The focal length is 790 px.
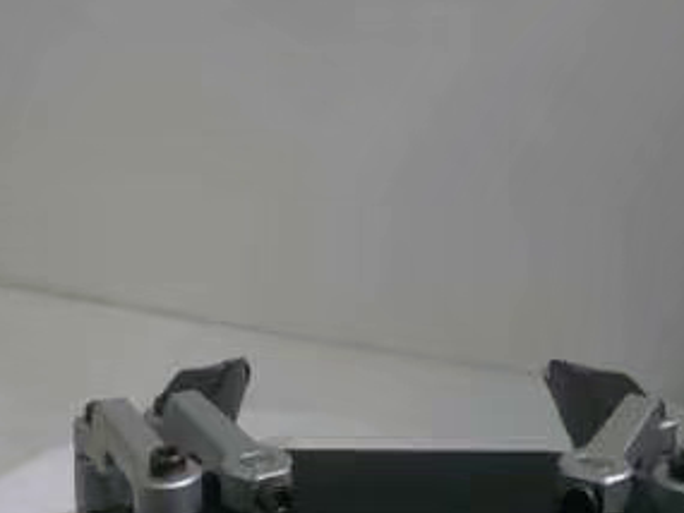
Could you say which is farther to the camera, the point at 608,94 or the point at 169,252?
the point at 169,252

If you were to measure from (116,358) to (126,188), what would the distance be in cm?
14.1

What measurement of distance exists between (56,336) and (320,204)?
219 mm

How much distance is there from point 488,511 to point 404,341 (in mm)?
486

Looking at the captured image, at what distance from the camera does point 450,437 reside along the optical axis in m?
0.533

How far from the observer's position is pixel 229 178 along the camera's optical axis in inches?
24.33

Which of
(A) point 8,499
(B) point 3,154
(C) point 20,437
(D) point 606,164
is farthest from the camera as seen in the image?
(B) point 3,154

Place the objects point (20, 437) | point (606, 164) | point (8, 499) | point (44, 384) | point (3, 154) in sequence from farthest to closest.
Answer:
point (3, 154), point (606, 164), point (44, 384), point (20, 437), point (8, 499)

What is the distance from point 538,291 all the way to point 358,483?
1.550ft

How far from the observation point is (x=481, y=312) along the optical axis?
0.620m

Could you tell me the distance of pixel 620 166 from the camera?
573mm

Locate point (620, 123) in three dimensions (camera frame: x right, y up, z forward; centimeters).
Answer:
(20.5, 9.8, 56.4)

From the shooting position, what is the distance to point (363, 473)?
16.5cm

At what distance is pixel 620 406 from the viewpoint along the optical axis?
0.184m

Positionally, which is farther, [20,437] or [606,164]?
[606,164]

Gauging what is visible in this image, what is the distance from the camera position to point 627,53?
0.550 m

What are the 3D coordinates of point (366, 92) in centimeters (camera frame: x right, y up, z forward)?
(1.8, 12.4, 58.5)

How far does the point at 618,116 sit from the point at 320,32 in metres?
0.228

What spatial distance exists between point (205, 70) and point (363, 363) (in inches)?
10.19

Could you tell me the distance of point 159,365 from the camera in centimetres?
57.4

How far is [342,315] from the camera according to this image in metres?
0.636

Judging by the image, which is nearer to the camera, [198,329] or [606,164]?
[606,164]

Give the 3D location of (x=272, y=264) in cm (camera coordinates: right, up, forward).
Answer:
(-5.5, -0.5, 63.2)
